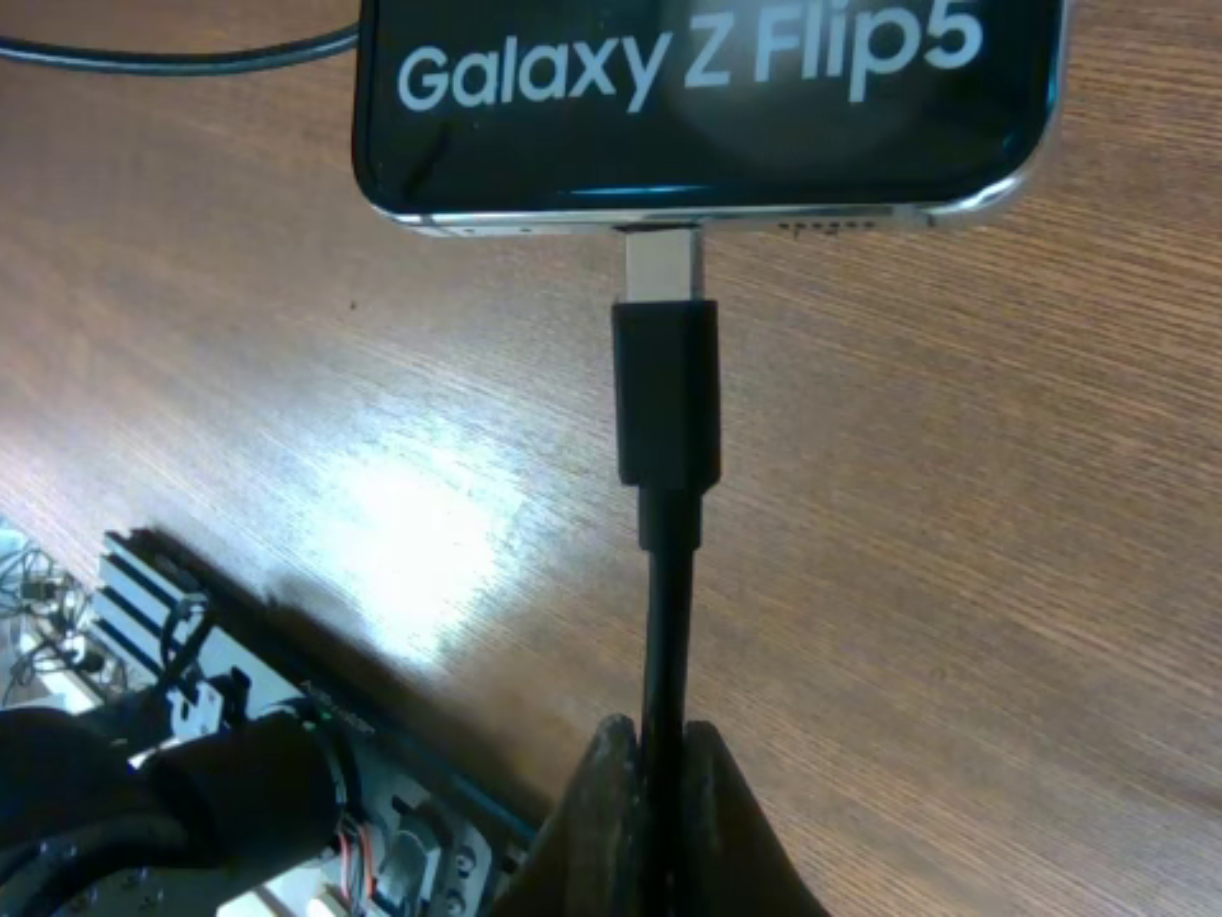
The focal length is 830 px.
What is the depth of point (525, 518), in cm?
32.6
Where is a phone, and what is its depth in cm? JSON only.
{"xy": [566, 115], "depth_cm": 7.6}
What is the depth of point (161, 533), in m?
0.45
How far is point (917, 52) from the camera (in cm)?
6.7
